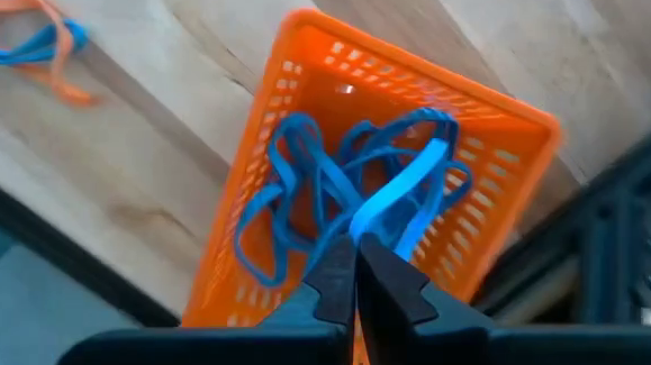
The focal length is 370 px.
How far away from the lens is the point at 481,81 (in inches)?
7.35

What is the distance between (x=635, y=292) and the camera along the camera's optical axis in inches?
6.40

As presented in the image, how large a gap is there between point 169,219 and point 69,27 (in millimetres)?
103

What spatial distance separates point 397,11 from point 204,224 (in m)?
0.149

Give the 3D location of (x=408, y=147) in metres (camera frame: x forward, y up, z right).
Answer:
(0.191, 0.018, 0.043)

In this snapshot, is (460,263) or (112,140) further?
(112,140)

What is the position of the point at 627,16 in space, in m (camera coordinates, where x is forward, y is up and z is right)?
(0.180, 0.082, 0.149)

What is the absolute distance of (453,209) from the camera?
18.1 centimetres

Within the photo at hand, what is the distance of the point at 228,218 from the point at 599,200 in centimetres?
19.3

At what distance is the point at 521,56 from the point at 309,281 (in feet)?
0.564

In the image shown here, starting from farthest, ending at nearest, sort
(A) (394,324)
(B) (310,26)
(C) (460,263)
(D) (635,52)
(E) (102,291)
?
1. (E) (102,291)
2. (D) (635,52)
3. (C) (460,263)
4. (B) (310,26)
5. (A) (394,324)

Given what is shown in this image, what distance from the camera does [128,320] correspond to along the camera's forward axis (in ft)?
0.722

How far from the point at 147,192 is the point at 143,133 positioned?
32mm

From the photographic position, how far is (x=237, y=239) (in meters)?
0.164

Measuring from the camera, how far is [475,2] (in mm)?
176

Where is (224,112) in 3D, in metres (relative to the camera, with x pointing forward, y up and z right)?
(0.186, 0.035, -0.051)

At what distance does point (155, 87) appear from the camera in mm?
180

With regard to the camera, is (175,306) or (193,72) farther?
(175,306)

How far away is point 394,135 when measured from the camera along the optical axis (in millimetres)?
179

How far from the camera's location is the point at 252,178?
155 millimetres

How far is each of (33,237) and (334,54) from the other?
0.192 metres

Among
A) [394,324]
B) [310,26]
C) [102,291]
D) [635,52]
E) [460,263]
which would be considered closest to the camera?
[394,324]

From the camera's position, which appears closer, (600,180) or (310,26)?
(310,26)
